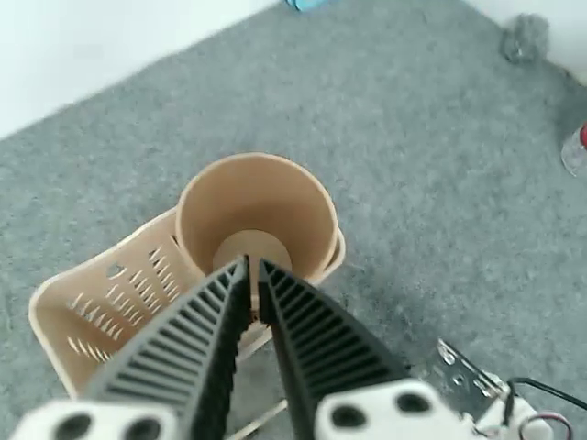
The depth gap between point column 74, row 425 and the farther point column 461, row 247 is 0.362 m.
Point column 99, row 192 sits 0.437 m from the camera.
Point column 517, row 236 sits 0.446 m from the camera.
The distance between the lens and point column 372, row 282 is 0.411 m.
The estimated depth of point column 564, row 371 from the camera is 0.388 m.
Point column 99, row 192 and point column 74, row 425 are 0.406 m apart.
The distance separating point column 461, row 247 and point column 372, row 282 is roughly 0.105 m.
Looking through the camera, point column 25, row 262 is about 0.396 m away.
